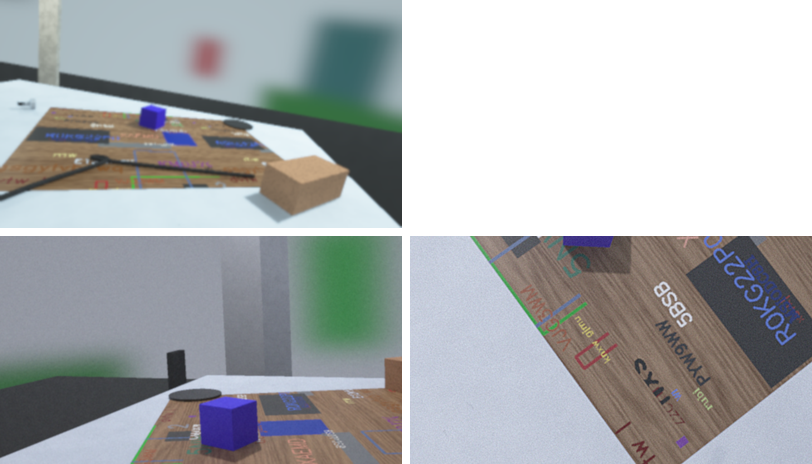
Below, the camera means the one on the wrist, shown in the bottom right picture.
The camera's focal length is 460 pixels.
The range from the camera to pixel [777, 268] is 17.1 inches.
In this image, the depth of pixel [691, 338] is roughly 16.6 inches.
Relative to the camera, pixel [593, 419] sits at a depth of 16.1 inches.
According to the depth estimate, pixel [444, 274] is 15.9 inches from the camera.
